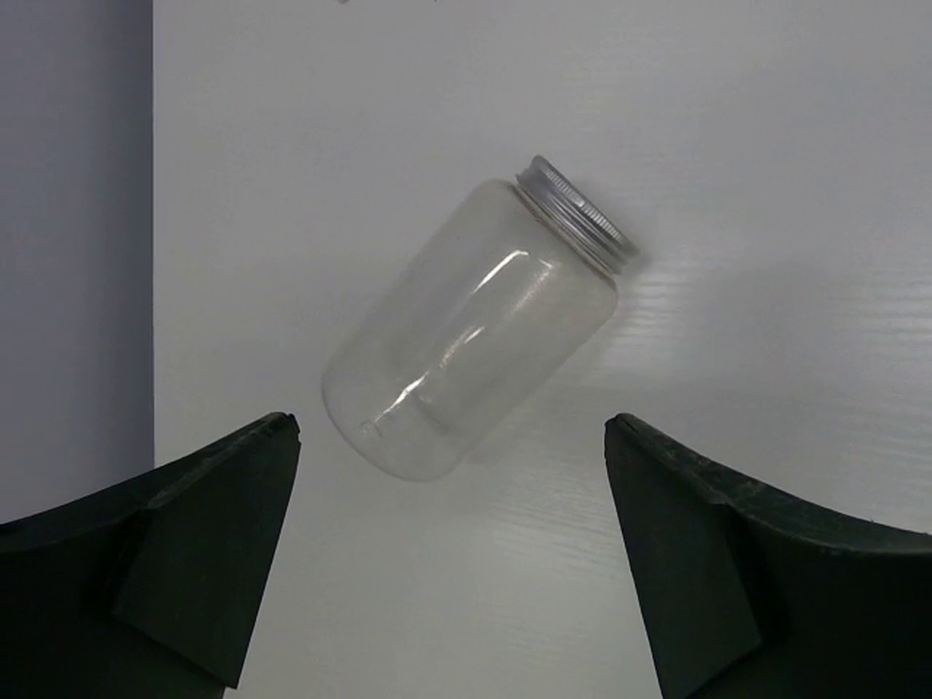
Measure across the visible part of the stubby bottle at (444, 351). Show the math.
Physical span ≈ 12.8 cm
Edge pixels: (353, 443), (591, 204)
Span in the image = √((591 − 353)² + (443 − 204)²) = 337 px
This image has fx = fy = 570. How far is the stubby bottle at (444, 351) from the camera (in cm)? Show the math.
Distance from the camera = focal length × physical span ÷ span in the image = 570 × 12.8 ÷ 337 = 21.6 cm
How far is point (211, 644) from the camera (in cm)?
10.2
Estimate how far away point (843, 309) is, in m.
0.217
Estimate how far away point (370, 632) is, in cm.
30.8
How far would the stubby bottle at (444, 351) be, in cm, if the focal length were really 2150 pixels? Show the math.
Distance from the camera = focal length × physical span ÷ span in the image = 2150 × 12.8 ÷ 337 = 81.7 cm
